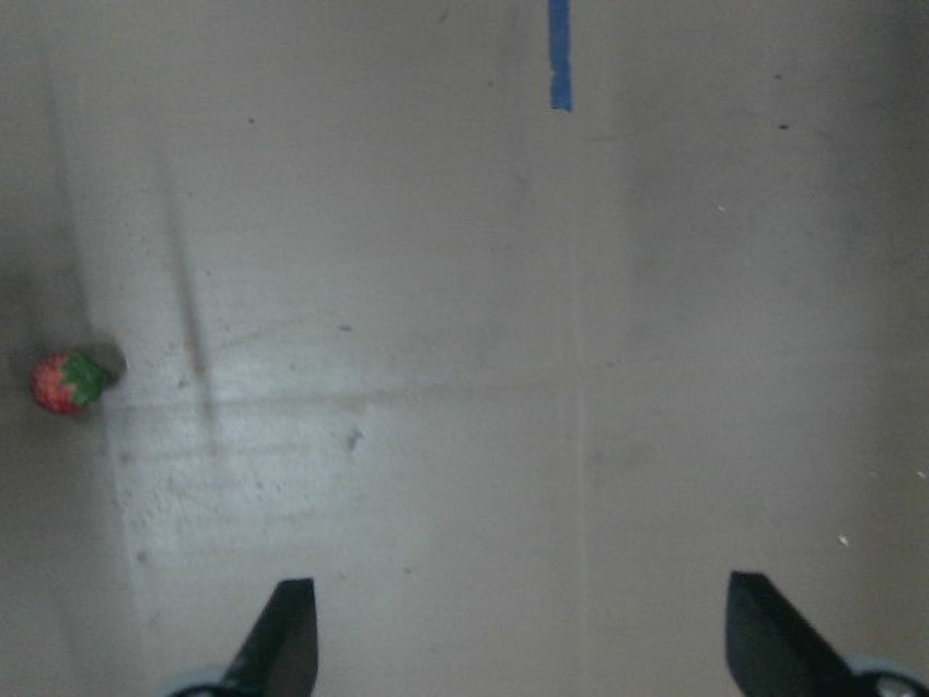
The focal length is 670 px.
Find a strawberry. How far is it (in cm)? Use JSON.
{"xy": [68, 381], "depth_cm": 33.7}
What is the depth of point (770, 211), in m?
0.342
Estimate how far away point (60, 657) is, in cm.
39.2
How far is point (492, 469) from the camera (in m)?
0.370
